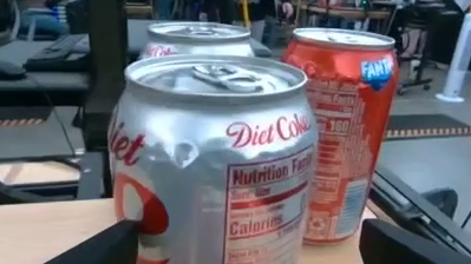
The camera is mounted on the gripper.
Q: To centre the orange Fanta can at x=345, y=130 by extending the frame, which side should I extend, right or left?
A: right
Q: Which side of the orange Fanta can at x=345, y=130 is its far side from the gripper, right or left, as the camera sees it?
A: right
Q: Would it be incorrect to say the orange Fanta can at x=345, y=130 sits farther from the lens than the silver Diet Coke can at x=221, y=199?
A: no
